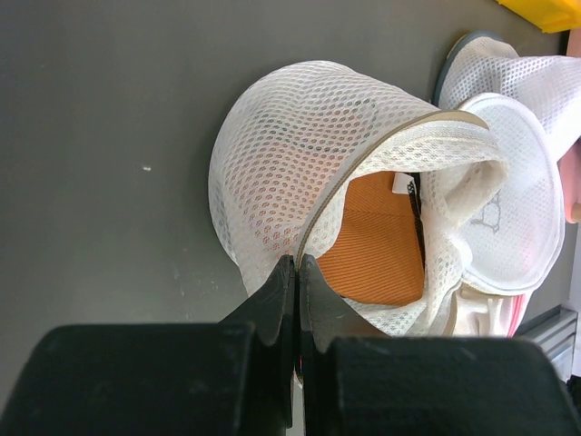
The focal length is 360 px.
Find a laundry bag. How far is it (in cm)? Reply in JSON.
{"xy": [320, 135], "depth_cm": 17.3}
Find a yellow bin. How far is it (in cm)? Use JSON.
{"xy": [554, 15], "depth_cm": 42.1}
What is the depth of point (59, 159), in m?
0.173
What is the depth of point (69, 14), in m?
0.169
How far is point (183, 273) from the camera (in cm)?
21.8
